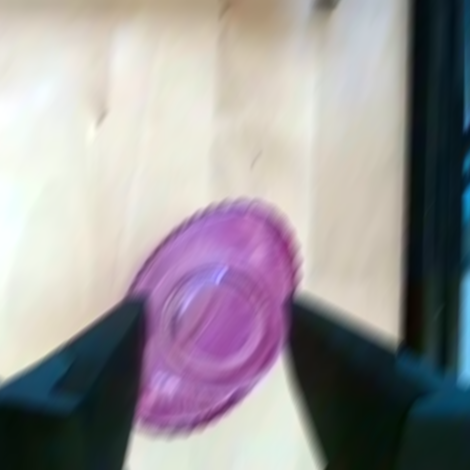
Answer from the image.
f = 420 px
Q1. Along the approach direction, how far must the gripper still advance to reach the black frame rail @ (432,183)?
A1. Roughly 9.5 centimetres

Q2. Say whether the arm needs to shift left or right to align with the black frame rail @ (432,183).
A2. Right

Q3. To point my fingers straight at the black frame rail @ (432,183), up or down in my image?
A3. Up

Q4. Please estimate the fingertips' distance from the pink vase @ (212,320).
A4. Roughly 0.3 centimetres

